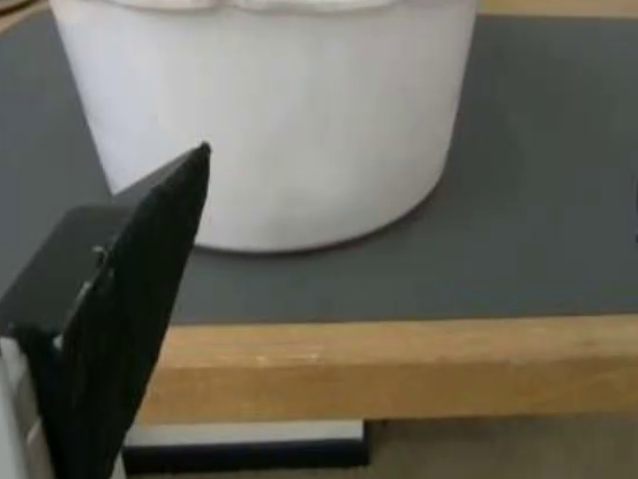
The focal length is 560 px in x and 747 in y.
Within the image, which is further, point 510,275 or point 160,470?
point 160,470

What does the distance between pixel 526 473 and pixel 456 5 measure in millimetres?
1108

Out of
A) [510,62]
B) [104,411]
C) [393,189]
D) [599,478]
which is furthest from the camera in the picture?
[599,478]

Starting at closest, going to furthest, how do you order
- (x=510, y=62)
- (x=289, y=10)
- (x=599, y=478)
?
(x=289, y=10) → (x=510, y=62) → (x=599, y=478)

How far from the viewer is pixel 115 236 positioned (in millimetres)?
99

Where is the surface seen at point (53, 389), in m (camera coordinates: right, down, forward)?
(-0.038, 0.016, 0.087)

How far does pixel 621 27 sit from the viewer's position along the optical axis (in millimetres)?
523

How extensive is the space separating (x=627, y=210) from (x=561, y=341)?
0.307 ft

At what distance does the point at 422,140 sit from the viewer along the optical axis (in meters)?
0.264

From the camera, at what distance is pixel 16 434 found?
0.075 meters

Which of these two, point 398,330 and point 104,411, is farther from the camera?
point 398,330

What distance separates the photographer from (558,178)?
0.987 feet

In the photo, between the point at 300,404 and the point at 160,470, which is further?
the point at 160,470

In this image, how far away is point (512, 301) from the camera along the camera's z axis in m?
0.232

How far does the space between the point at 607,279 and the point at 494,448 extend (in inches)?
42.15

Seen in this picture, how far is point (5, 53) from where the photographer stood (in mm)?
480

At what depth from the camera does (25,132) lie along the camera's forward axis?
365 millimetres

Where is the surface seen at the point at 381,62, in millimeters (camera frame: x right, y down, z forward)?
(26, -55, 228)

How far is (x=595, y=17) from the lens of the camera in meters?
0.552

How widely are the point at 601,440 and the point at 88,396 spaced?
1.348 m

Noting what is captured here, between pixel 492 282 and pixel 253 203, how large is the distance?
0.108 meters

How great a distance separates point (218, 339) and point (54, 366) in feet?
0.472

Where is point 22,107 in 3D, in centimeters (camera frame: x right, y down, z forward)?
(-19.7, -6.7, 39.4)
